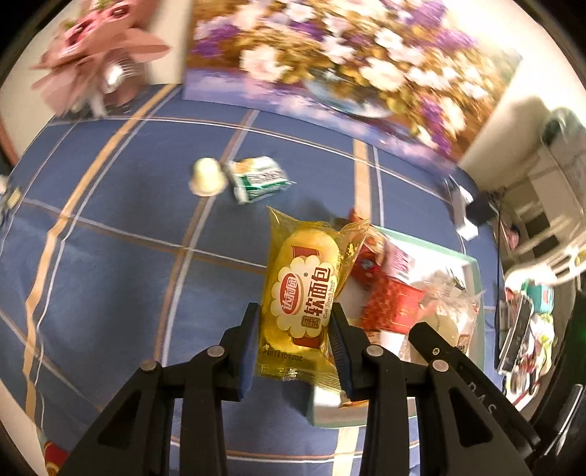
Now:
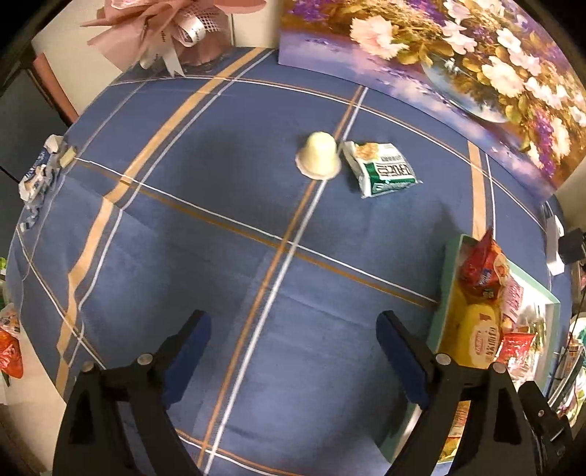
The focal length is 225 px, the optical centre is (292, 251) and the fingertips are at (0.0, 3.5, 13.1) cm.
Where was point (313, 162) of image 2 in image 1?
[201, 183]
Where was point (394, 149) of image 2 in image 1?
[269, 160]
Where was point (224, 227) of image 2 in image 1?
[140, 244]
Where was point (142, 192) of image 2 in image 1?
[78, 224]
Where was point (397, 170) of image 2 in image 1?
[269, 176]
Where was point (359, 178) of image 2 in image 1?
[234, 189]
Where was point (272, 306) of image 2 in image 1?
[180, 299]
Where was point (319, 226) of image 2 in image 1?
[210, 232]
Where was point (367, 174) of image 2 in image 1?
[242, 184]
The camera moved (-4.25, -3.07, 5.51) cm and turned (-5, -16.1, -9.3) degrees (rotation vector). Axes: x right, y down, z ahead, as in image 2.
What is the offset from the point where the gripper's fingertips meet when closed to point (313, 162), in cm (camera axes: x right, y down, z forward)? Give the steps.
Match in image 1: (201, 183)
Lens distortion: too large to triangulate
Depth ≈ 21.0 cm
Right of the camera ≈ 2.2 cm
Down from the camera ≈ -8.8 cm
Offset = (right, down, depth) − fingertips = (2.2, -8.8, 21.0) − (0.0, 3.5, 13.1) = (2.2, -12.3, 7.9) cm
Would the fingertips close on that exact spot? no
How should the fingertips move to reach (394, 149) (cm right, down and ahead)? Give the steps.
Match in image 1: (269, 160)
Lens distortion: too large to triangulate
Depth ≈ 20.6 cm
Right of the camera ≈ 11.0 cm
Down from the camera ≈ -11.0 cm
Offset = (right, down, depth) − fingertips = (11.0, -11.0, 20.6) − (0.0, 3.5, 13.1) = (11.0, -14.5, 7.5) cm
Would the fingertips close on that exact spot? no
